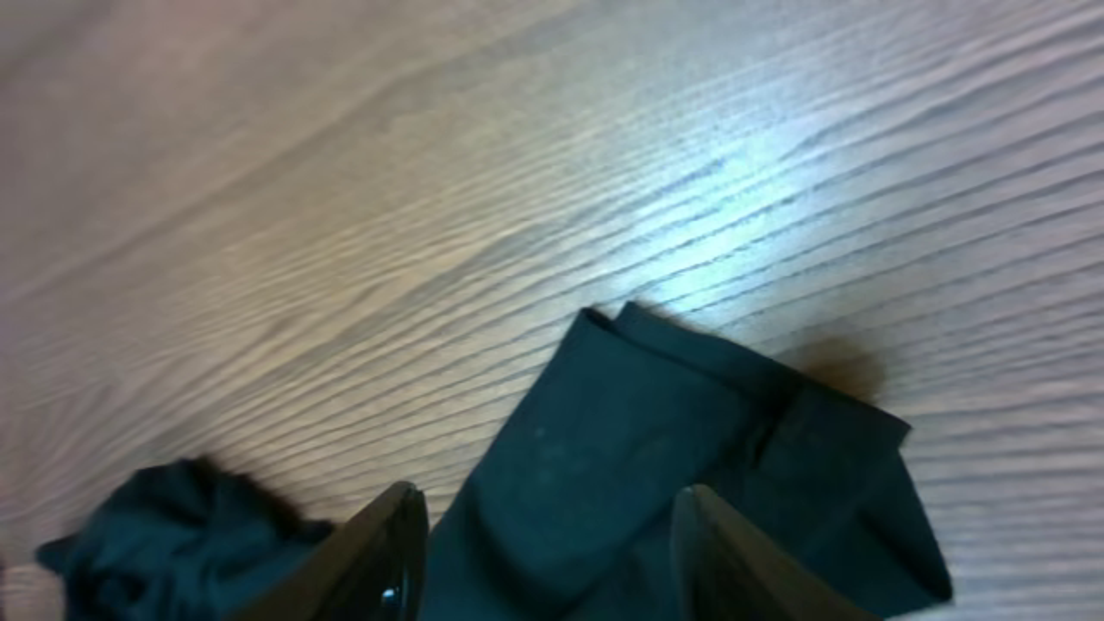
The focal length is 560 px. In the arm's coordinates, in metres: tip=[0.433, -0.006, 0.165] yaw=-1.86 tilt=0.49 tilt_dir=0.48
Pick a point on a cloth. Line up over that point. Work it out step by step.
Cloth: pixel (658, 413)
Going straight down, the gripper lands at: (676, 360)
Error right in the image: about -0.007 m
Error up in the image: about -0.024 m
Image right, in the arm's axes = (cos(yaw), sin(yaw)) = (cos(-1.86), sin(-1.86)) = (-0.285, -0.958)
Image up, in the arm's axes = (-sin(yaw), cos(yaw)) = (0.958, -0.285)
Move = error right * image right + error up * image up = -0.007 * (-0.285, -0.958) + (-0.024) * (0.958, -0.285) = (-0.021, 0.014) m
Goal = tip + move = (0.433, -0.006) + (-0.021, 0.014) = (0.412, 0.008) m
Distance to move = sqrt((-0.021)^2 + 0.014^2) = 0.025 m
Lined up to begin with (within 0.02 m)? 0.025 >= 0.02, so no
